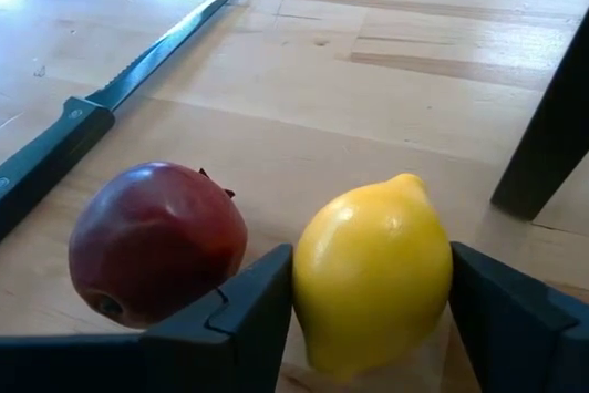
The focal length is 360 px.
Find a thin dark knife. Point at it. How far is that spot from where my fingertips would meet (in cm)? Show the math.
Where the fingertips would meet: pixel (375, 254), depth ≈ 10.9 cm
Thin dark knife: pixel (55, 138), depth ≈ 15.4 cm
Ahead = object depth − fingertip depth = 15.4 − 10.9 = 4.5 cm
Right of the fingertips ≈ -13.4 cm
Down from the fingertips ≈ -4.2 cm
Straight-line distance = √(ahead² + right² + down²) = √(4.5² + (-13.4)² + (-4.2)²) = 14.7 cm
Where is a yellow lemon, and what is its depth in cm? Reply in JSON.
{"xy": [373, 270], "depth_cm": 8.2}
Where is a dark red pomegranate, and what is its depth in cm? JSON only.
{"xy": [156, 244], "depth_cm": 9.1}
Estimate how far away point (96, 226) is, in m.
0.093
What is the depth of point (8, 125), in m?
0.177
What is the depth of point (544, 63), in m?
0.167
